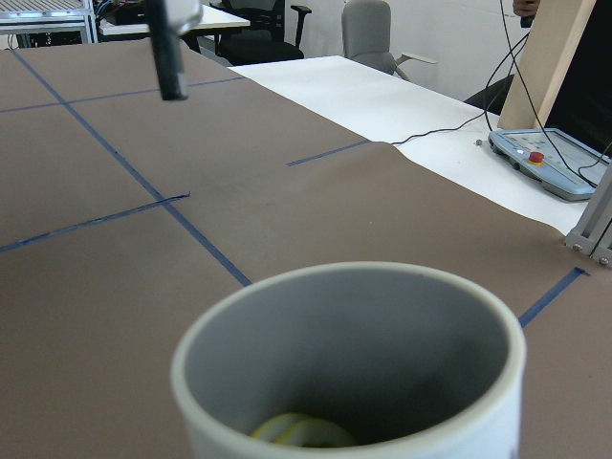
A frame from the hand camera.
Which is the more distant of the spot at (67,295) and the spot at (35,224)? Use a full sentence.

In this photo, of the spot at (67,295) and the spot at (35,224), the more distant one is the spot at (35,224).

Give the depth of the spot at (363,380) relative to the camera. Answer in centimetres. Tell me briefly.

The spot at (363,380) sits 13.4 cm from the camera.

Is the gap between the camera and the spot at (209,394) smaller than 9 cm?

No

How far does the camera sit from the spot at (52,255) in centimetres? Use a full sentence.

The photo places the spot at (52,255) at a depth of 47.2 cm.

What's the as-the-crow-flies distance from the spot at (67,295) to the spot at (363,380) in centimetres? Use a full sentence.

The segment joining the spot at (67,295) and the spot at (363,380) has a length of 38.6 cm.

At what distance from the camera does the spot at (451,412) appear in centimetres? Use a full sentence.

The distance between the lens and the spot at (451,412) is 13.2 cm.

